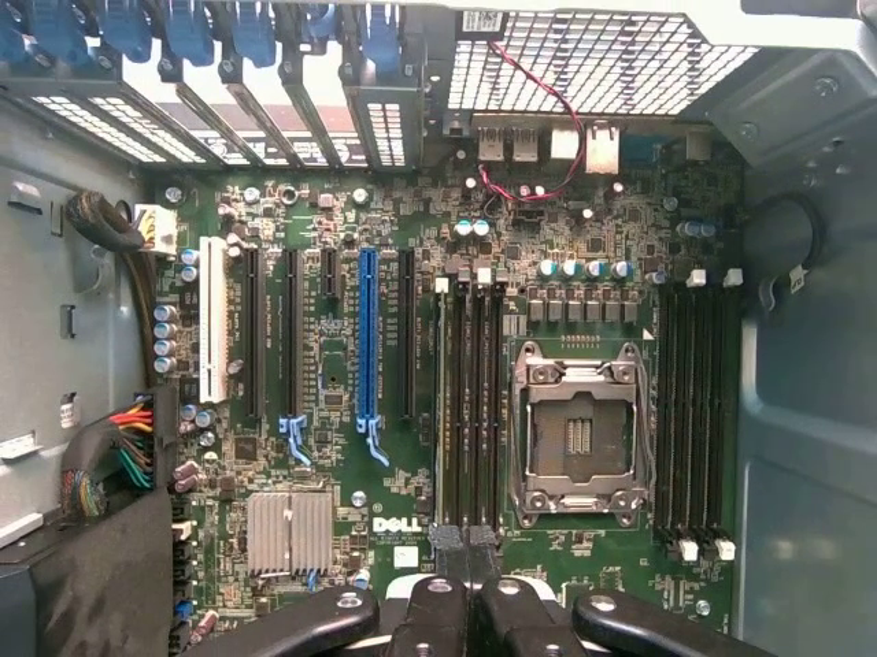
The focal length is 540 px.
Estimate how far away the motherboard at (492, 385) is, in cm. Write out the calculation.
Real span ≈ 30.9 cm
Edges: (180, 385), (735, 385)
Span in pixels = 735 - 180 = 555 px
Depth = focal length × real span / span in pixels = 540 × 30.9 / 555 = 30.1 cm
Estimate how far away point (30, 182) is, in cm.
20.9
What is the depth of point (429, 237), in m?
0.30
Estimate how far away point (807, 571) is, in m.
0.25
